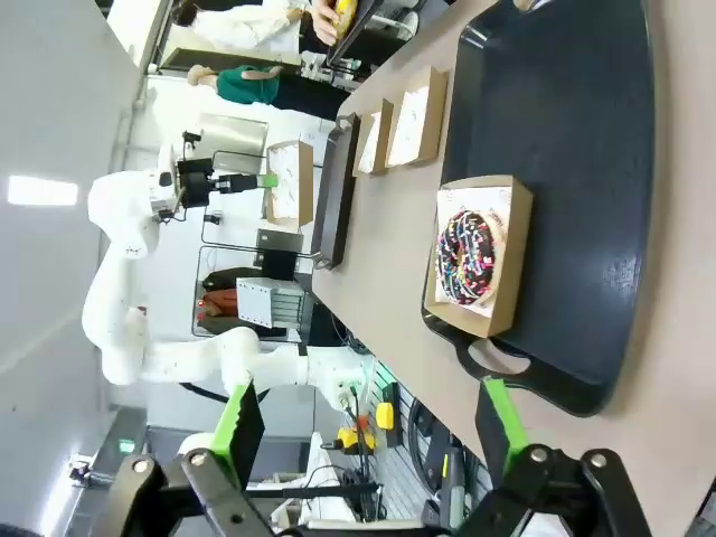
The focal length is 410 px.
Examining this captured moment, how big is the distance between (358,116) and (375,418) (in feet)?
2.511

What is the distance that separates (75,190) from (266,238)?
7.372 feet

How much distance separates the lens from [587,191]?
0.283 m

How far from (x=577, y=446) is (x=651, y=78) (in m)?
0.276

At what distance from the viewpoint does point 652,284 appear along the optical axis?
0.223 meters

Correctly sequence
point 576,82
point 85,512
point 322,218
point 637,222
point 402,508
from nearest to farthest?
point 637,222 → point 576,82 → point 402,508 → point 322,218 → point 85,512

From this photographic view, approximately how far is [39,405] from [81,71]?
2795mm

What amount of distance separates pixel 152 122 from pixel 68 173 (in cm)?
168.5

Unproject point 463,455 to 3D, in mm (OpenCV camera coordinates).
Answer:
(169, 289, 600)

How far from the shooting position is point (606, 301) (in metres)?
0.257

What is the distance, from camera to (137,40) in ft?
12.008

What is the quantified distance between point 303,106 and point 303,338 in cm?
189.0

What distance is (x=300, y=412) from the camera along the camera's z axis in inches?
177.90

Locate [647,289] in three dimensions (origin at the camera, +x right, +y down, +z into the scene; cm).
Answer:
(19.5, 0.8, 22.7)

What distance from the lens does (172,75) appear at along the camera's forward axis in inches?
171.99

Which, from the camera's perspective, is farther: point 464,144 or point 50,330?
point 50,330

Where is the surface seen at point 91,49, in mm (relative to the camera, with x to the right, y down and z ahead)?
(-2387, -2028, 2633)

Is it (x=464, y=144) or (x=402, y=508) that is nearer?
(x=464, y=144)

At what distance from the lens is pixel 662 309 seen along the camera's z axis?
21.3 centimetres

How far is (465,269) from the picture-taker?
14.77 inches

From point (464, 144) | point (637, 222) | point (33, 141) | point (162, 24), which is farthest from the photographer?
point (162, 24)

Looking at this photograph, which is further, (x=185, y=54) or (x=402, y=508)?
(x=185, y=54)

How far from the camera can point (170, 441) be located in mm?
4405
